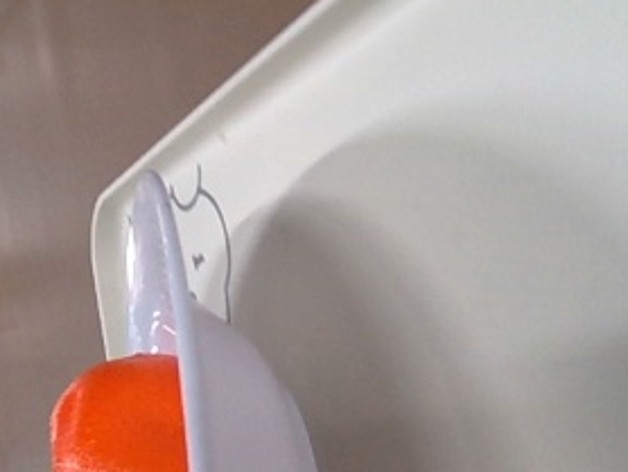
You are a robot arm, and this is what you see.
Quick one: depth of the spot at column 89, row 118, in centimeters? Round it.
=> about 46 cm
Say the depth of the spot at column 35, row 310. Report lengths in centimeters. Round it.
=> about 61 cm
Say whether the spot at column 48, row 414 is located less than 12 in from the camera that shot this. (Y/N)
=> N
